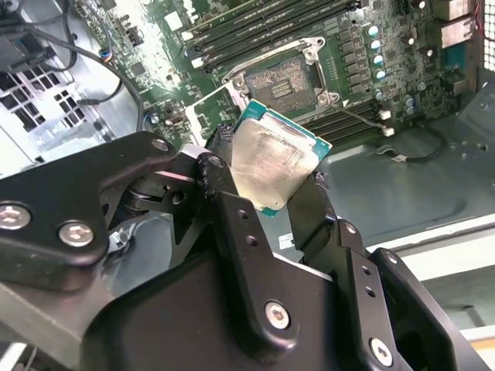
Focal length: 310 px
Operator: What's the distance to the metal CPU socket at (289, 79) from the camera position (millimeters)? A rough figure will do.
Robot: 295mm
